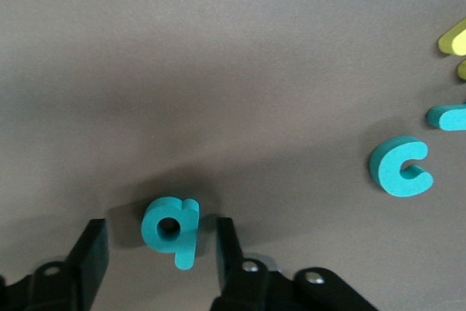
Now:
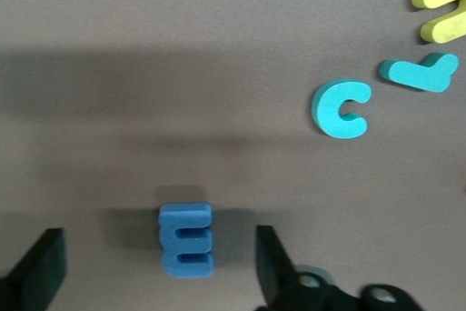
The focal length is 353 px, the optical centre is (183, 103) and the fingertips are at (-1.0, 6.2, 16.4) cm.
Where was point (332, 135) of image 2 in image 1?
[395, 195]
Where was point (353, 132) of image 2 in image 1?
[418, 188]
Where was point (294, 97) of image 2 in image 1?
[351, 161]
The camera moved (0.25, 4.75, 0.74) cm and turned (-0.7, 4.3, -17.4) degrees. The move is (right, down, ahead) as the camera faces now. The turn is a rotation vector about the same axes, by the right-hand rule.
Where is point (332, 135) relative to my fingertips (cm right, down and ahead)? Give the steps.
Match in image 1: (395, 195)
Lens distortion: small
Without the rotation = (395, 195) rotated by (0.7, -4.3, 17.4) degrees = (326, 240)
Parallax in y = 240 - 135 = 105 px
Pixels from centre = 240 - 103 = 137 px
Depth = (focal length * move down - pixels from centre * move ahead) / parallax = (353 * 4.75 - 137 * 0.74) / 105 = (1676.75 - 101.38) / 105 = 1575.37 / 105 = 15.0 cm
Right of the camera = (x - centre x) * depth / focal length = (332 - 183) * 15.0 / 353 = 6.3 cm
Down from the camera = (y - centre y) * depth / focal length = (135 - 103) * 15.0 / 353 = 1.4 cm
From the fingertips = (right, down, depth) - fingertips = (6.3, 1.4, 15.0) - (-1.0, 6.2, 16.4) = (7.3, -4.8, -1.4) cm
If I closed now, would that point be between the fingertips? no
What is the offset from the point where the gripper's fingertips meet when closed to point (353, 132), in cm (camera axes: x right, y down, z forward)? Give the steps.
Match in image 1: (418, 188)
Lens distortion: small
Without the rotation = (418, 188) rotated by (0.7, -4.3, 17.4) degrees = (348, 239)
Parallax in y = 239 - 132 = 107 px
Pixels from centre = 239 - 103 = 136 px
Depth = (focal length * move down - pixels from centre * move ahead) / parallax = (353 * 4.75 - 136 * 0.74) / 107 = (1676.75 - 100.64) / 107 = 1576.11 / 107 = 14.7 cm
Right of the camera = (x - centre x) * depth / focal length = (353 - 183) * 14.7 / 353 = 7.1 cm
Down from the camera = (y - centre y) * depth / focal length = (132 - 103) * 14.7 / 353 = 1.2 cm
From the fingertips = (right, down, depth) - fingertips = (7.1, 1.2, 14.7) - (-1.0, 6.2, 16.4) = (8.1, -5.0, -1.7) cm
If I closed now, would that point be between the fingertips? no
